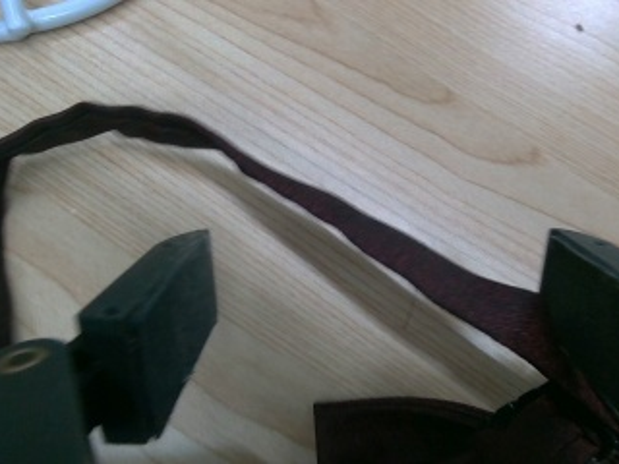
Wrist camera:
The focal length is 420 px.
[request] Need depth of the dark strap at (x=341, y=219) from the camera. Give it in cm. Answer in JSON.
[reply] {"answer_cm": 12.4}
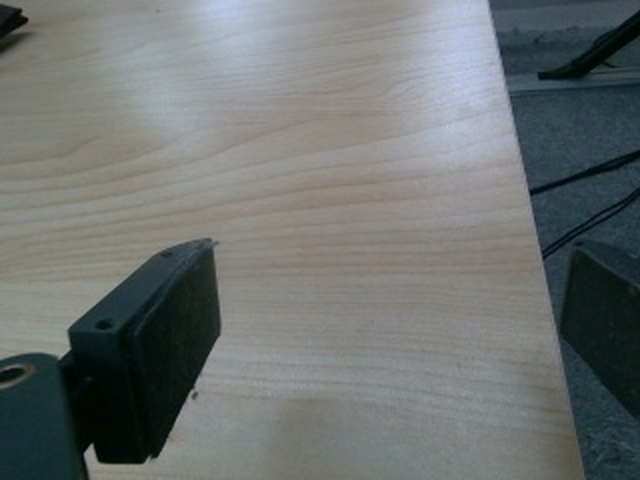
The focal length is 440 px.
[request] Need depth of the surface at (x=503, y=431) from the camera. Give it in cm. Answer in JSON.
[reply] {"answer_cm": 10.4}
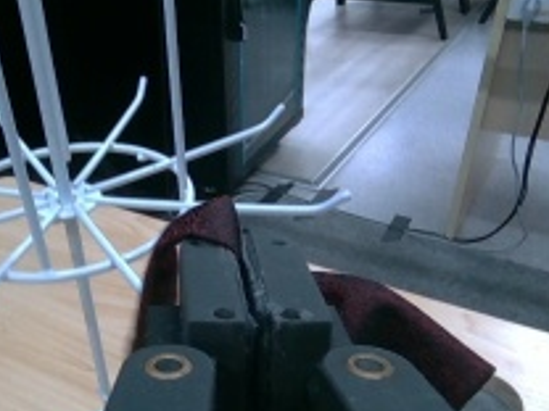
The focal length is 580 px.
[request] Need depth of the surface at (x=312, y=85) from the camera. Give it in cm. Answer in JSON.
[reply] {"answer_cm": 262.9}
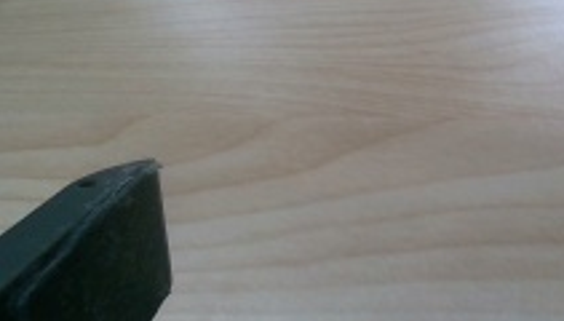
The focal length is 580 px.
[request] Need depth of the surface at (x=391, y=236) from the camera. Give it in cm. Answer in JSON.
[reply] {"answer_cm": 15.6}
